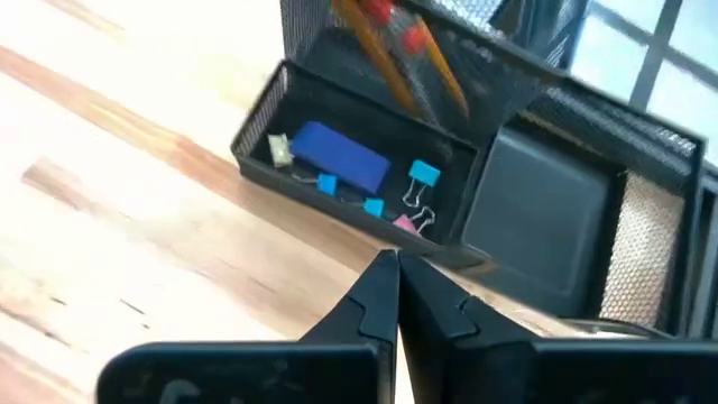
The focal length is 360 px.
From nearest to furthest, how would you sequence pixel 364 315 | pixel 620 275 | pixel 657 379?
pixel 657 379
pixel 364 315
pixel 620 275

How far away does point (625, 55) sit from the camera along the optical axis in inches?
9.74

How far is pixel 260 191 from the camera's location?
0.620ft

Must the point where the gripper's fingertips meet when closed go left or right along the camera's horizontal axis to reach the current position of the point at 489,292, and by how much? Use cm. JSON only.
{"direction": "right", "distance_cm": 5.7}

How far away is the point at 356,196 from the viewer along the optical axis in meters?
0.196

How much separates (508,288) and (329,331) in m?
0.166

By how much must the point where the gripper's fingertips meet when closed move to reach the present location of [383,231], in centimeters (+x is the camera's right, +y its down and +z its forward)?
(-0.2, -0.4, 7.8)

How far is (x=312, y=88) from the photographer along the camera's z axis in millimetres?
207

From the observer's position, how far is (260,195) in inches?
7.41

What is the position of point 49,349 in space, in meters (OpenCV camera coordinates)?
(-0.136, 0.063, 0.155)

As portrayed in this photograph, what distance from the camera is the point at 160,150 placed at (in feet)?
0.606

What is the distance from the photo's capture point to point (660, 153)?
0.730ft

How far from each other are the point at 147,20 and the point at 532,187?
24.2 cm

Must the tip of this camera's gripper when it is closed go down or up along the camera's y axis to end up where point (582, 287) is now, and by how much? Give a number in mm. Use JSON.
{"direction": "down", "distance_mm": 30}

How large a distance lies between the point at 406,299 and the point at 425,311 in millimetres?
13

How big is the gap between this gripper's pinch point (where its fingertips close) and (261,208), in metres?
0.102

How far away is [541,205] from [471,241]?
0.052m

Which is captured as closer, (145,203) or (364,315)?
(364,315)

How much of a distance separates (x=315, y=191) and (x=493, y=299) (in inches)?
4.38

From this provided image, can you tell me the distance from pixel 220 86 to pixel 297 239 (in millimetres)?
95

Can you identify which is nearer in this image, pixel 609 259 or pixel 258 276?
pixel 258 276

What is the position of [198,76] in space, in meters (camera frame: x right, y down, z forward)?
(-0.092, -0.069, 0.199)

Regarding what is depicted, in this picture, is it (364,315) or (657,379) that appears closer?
(657,379)

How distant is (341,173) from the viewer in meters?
0.197

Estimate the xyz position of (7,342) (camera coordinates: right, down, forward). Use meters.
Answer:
(-0.152, 0.059, 0.153)

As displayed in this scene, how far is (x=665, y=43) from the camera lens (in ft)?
0.835

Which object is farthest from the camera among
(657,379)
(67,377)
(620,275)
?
(620,275)
